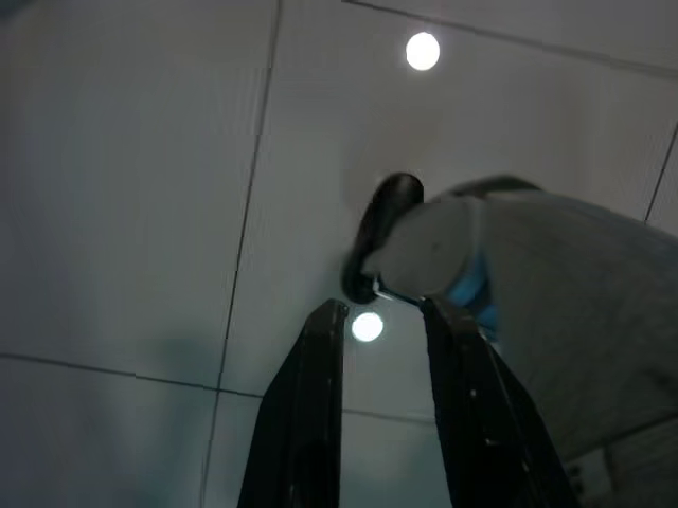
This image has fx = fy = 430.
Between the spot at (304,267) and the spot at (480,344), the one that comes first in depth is the spot at (480,344).
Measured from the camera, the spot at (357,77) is 58.6 centimeters away.
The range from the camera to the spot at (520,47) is 60.2 centimeters.
